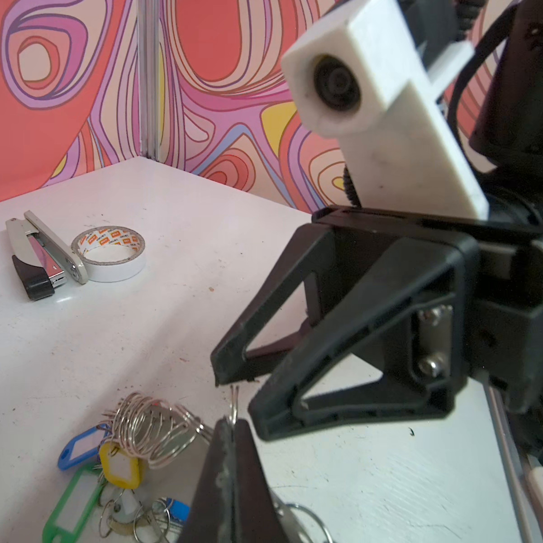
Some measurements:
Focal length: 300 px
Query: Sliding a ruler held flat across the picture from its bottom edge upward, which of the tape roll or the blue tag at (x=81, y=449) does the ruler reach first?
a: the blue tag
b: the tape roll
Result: a
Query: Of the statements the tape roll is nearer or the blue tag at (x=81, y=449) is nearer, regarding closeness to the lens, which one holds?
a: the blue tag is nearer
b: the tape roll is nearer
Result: a
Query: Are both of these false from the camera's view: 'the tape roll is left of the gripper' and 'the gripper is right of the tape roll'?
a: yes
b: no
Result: b
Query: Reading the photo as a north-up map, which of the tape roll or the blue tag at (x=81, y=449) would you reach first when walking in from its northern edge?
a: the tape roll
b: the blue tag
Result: a
